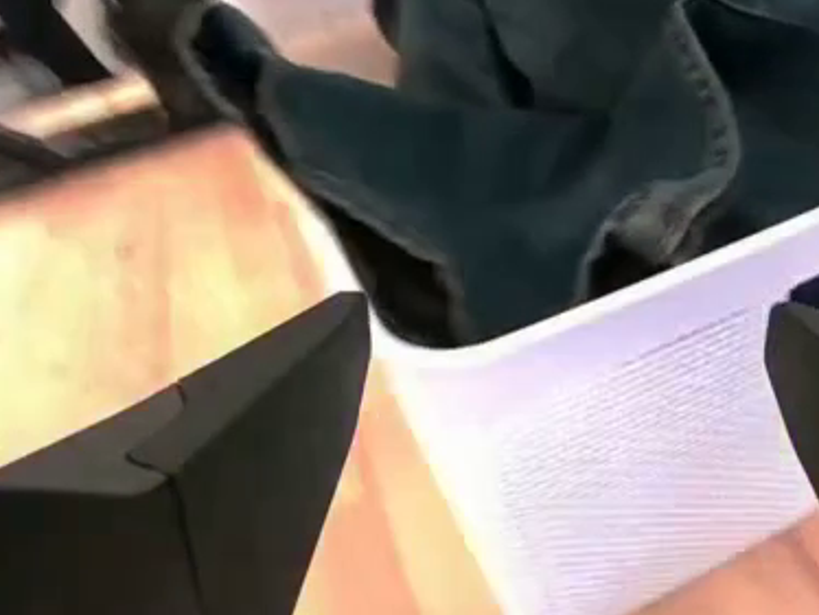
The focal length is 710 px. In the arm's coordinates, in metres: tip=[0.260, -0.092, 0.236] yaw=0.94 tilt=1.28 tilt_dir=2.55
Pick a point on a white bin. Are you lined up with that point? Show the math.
White bin: pixel (598, 432)
Spot straight below the gripper: below the image
Gap right in the image: about 0.006 m
Gap up in the image: about 0.048 m
Image right, in the arm's axes = (cos(yaw), sin(yaw)) = (cos(0.94), sin(0.94)) = (0.590, 0.808)
Image up, in the arm's axes = (-sin(yaw), cos(yaw)) = (-0.808, 0.590)
Move = gap right * image right + gap up * image up = 0.006 * (0.590, 0.808) + 0.048 * (-0.808, 0.590) = (-0.035, 0.033) m
Goal = tip + move = (0.260, -0.092) + (-0.035, 0.033) = (0.225, -0.059) m
Length of the move = sqrt((-0.035)^2 + 0.033^2) = 0.048 m
Lined up (within 0.02 m)? 0.048 >= 0.02, so no
